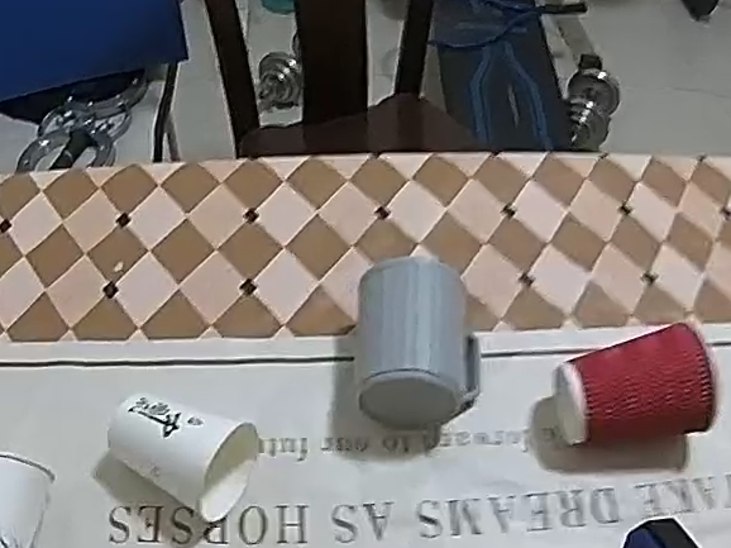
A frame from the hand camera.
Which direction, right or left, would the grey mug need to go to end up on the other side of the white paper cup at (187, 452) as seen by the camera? left
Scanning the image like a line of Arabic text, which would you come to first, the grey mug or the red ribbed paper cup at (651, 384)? the red ribbed paper cup
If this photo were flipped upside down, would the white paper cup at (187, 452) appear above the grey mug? yes
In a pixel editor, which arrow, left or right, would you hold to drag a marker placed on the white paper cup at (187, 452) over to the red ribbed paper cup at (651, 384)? right
